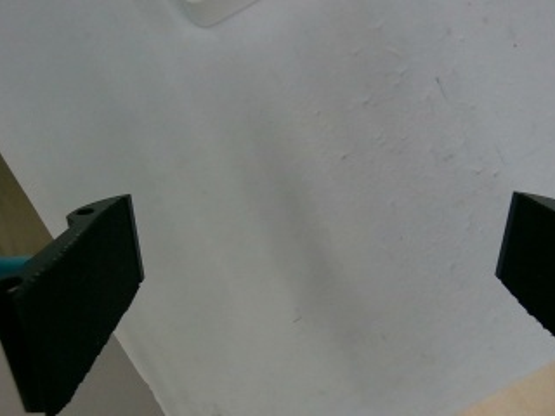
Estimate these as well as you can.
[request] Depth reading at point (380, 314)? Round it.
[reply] Around 0.22 m.
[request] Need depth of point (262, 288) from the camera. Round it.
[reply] I'd say 0.22 m.
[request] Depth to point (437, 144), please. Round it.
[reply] About 0.22 m from the camera.
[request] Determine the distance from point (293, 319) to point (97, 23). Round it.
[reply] Looks like 0.20 m.
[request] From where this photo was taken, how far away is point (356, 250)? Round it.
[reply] Estimated at 0.22 m.
